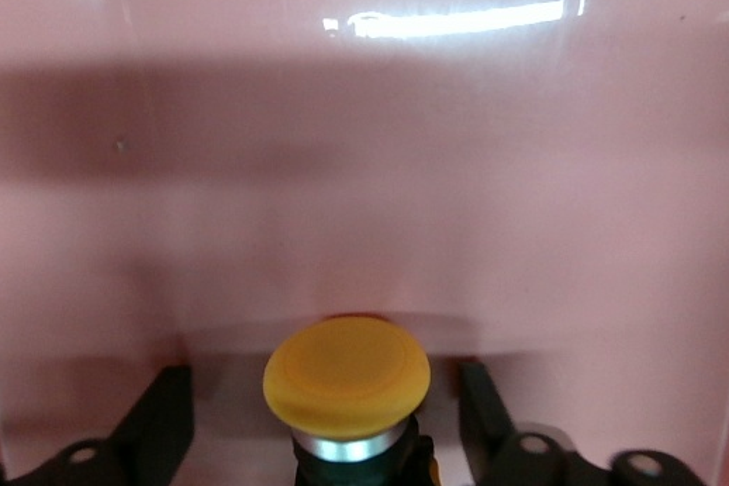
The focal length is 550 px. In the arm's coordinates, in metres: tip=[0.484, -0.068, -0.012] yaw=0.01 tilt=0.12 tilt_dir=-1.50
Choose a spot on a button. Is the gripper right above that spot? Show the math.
Button: pixel (346, 392)
Going straight down, the gripper lands at: (324, 382)
Error right in the image ≈ 0.007 m
Error up in the image ≈ 0.020 m
Image right, in the arm's axes = (cos(yaw), sin(yaw)) = (cos(0.01), sin(0.01)) = (1.000, 0.010)
Image up, in the arm's axes = (-sin(yaw), cos(yaw)) = (-0.010, 1.000)
Move = error right × image right + error up × image up = 0.007 × (1.000, 0.010) + 0.020 × (-0.010, 1.000) = (0.007, 0.020) m
Target = tip + move = (0.484, -0.068) + (0.007, 0.020) = (0.491, -0.048) m
Length of the move = √(0.007² + 0.020²) = 0.021 m
Lined up (within 0.02 m)? 0.021 ≥ 0.02, so no
